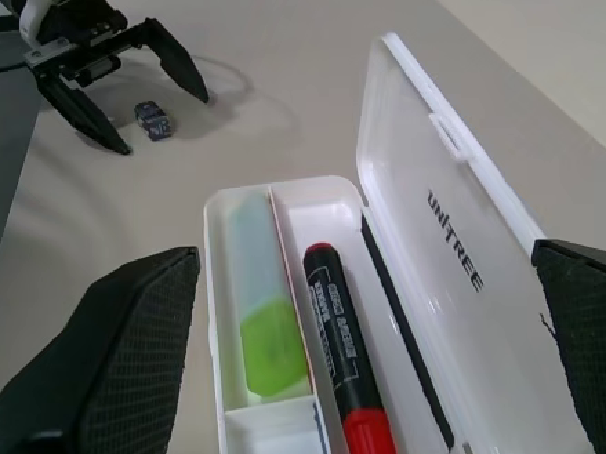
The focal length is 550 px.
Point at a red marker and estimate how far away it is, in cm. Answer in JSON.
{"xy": [363, 418], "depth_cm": 19.7}
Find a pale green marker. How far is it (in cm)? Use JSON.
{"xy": [275, 360], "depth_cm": 22.2}
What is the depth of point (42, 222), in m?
0.306
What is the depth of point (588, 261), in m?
0.086
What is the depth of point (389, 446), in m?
0.193
